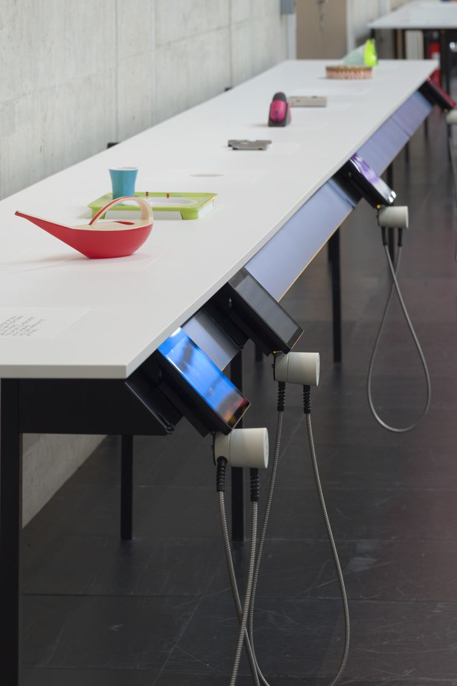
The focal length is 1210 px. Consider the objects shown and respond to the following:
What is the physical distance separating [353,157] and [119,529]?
114 cm

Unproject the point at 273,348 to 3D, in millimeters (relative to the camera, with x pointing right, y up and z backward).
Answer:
(79, -10, -2109)

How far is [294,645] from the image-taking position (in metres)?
2.46

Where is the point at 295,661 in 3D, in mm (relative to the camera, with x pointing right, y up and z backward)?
(131, -626, -2390)

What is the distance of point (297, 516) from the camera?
310 cm

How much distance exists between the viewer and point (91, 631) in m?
2.55

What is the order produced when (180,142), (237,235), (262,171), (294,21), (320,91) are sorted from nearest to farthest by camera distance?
(237,235)
(262,171)
(180,142)
(320,91)
(294,21)

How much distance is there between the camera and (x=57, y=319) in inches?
68.7

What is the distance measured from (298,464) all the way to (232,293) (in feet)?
4.79

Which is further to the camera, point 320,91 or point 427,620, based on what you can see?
point 320,91

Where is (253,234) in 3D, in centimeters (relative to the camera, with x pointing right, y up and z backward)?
(5, 20, -228)

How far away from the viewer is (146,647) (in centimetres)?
247

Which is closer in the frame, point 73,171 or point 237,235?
point 237,235

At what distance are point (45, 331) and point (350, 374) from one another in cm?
260

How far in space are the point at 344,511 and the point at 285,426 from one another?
673 mm

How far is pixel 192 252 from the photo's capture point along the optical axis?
7.12ft

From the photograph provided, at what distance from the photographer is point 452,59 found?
564 inches

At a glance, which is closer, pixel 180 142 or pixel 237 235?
pixel 237 235

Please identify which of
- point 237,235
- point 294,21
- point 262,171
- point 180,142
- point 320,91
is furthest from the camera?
point 294,21

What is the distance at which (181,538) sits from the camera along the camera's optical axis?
9.81 ft

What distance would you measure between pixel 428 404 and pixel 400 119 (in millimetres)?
1105

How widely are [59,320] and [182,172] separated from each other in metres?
1.29

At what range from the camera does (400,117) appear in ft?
13.9
